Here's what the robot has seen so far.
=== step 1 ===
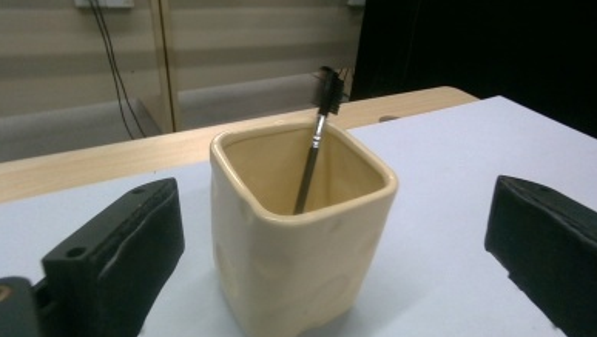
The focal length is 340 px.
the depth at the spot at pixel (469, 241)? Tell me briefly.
Looks like 11.6 in.
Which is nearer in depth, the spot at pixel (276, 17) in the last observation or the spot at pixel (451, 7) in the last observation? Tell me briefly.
The spot at pixel (451, 7) in the last observation is closest.
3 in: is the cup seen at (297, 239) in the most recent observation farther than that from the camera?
yes
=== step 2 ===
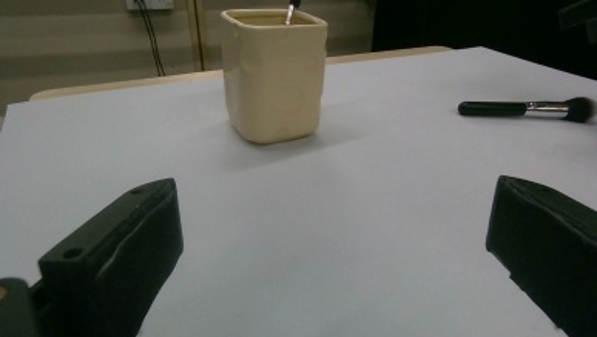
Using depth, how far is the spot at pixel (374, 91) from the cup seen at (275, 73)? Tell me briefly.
About 8.6 in apart.
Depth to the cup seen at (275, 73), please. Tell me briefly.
The cup seen at (275, 73) sits about 11.1 in away.
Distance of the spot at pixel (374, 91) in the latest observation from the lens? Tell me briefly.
Roughly 18.1 in.
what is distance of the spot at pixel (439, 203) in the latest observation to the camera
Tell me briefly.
The camera is 10.4 in from the spot at pixel (439, 203) in the latest observation.
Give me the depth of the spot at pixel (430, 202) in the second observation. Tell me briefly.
Approximately 10.4 in.
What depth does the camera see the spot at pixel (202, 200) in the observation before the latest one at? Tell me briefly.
About 11.7 in from the camera.
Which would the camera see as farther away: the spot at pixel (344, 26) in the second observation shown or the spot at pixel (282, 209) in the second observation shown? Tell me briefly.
The spot at pixel (344, 26) in the second observation shown sits farther back.
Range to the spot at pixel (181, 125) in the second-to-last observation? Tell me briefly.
It's roughly 59.6 in from the lens.
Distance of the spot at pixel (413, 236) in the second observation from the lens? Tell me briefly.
It's about 9.1 in away.
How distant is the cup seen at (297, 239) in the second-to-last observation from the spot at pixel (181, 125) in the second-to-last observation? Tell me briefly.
About 58.6 in, straight-line.
